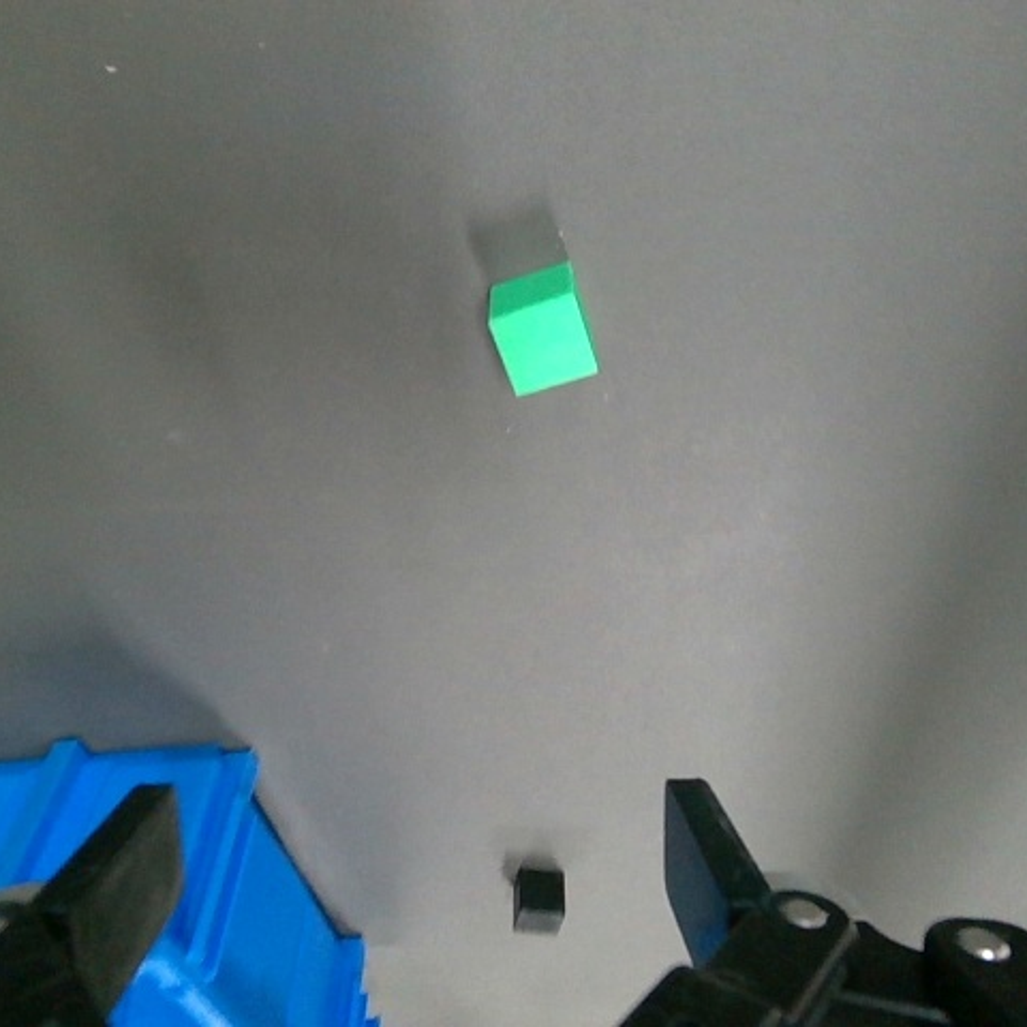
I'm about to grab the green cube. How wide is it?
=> 3.5cm.
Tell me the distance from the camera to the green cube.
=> 32.7cm.
